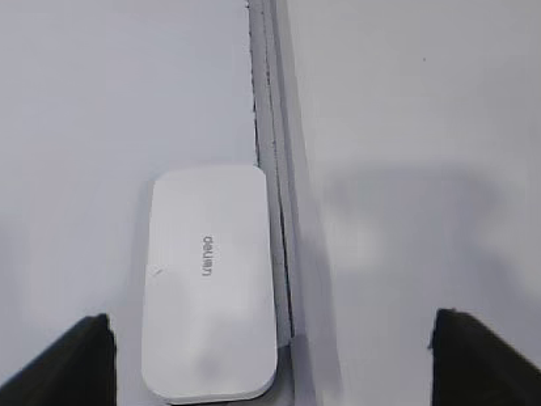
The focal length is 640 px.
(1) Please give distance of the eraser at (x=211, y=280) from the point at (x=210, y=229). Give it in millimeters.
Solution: That's roughly 31 millimeters.
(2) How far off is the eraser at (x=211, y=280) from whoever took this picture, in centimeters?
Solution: It's 30.3 centimeters away.
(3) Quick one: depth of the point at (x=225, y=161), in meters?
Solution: I'd estimate 0.397 meters.
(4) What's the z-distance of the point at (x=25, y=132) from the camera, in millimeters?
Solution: It's 421 millimeters away.
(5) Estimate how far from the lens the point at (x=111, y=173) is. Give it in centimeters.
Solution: Roughly 39.6 centimeters.
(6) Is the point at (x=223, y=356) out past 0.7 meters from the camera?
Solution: No
